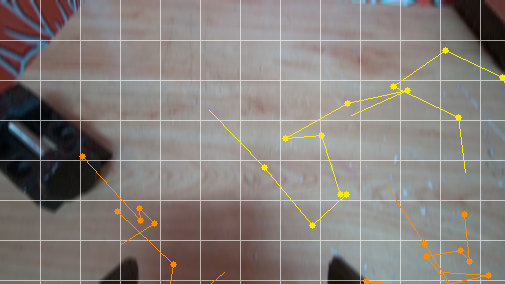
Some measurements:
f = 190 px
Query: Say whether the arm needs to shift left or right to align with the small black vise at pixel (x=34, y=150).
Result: Left
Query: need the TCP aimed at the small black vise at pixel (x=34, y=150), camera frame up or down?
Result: Up
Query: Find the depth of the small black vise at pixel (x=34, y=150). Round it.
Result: 16 cm
